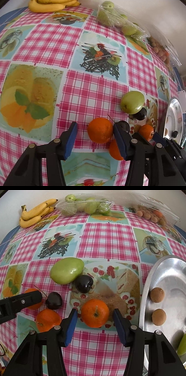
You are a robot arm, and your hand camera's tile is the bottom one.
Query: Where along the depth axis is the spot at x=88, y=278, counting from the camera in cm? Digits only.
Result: 12.5
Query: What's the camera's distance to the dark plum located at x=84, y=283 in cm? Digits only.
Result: 12.3
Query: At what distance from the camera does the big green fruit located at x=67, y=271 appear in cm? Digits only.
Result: 12.0
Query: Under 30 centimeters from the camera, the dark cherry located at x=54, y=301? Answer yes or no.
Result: yes
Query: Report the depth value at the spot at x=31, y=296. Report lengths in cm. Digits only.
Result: 9.7
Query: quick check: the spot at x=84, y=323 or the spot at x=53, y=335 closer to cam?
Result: spot at x=53, y=335
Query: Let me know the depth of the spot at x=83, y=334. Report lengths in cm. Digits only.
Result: 11.6
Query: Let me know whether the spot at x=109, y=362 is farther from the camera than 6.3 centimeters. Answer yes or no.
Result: yes
